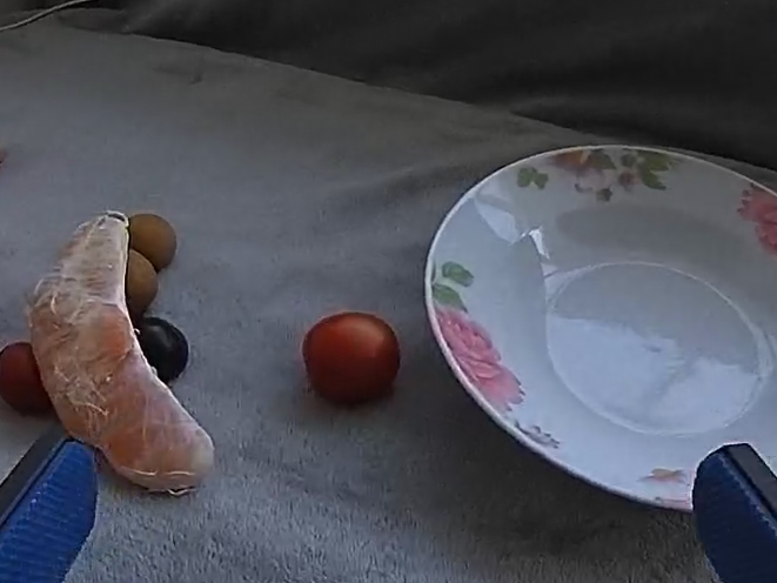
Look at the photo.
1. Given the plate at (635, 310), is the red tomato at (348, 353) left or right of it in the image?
Left.
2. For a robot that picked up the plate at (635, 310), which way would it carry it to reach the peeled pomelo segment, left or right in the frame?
Left.
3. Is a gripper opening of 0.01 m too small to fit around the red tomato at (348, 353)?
Yep.
